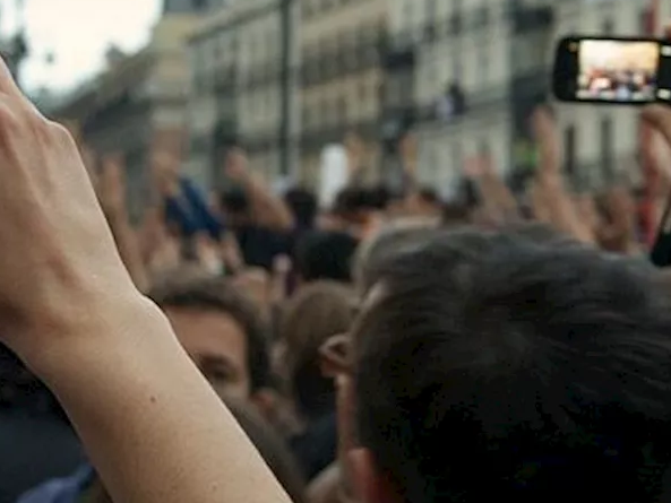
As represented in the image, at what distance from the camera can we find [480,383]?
77.0 inches

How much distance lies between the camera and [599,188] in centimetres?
6011

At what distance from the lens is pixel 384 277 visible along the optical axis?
2.13m

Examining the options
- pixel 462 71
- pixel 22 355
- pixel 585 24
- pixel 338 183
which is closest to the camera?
pixel 22 355

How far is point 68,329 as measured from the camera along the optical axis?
4.77ft

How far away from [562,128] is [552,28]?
368cm

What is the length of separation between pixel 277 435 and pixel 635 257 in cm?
109

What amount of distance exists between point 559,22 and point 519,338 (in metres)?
68.1

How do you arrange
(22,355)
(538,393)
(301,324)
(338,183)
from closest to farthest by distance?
(22,355) < (538,393) < (301,324) < (338,183)

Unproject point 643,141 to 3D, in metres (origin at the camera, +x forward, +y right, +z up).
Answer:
(6.66, 0.94, 0.34)

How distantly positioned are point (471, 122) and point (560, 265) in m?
73.3

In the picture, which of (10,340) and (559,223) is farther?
(559,223)

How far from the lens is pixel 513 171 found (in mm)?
68444

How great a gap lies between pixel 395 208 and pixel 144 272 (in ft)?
17.0

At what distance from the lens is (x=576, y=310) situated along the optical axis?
79.8 inches

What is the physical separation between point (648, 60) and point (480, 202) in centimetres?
936

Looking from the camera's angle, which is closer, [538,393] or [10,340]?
[10,340]

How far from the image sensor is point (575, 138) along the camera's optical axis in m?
67.5

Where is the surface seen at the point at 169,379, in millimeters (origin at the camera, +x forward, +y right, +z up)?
(1465, -113, -87)

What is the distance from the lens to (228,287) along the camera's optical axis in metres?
4.91

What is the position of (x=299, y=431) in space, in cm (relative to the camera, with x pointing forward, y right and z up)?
(525, -9, -44)

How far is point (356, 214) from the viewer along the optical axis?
11.9m

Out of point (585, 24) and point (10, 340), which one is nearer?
point (10, 340)
